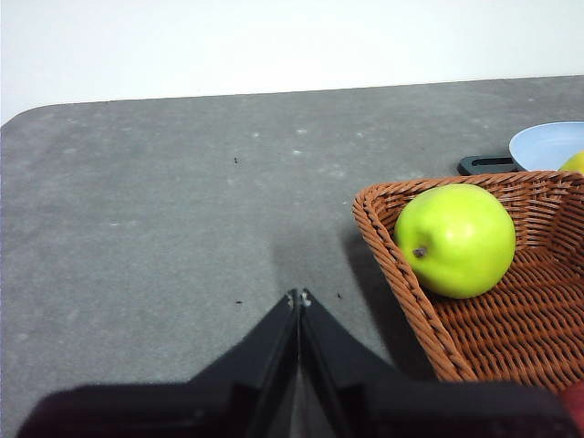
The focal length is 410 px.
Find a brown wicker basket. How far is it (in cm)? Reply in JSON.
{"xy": [517, 332], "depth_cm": 25.7}
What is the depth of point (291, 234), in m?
0.369
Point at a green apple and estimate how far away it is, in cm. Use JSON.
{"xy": [454, 230], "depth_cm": 24.1}
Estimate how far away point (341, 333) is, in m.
0.100
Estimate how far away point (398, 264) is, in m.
0.230
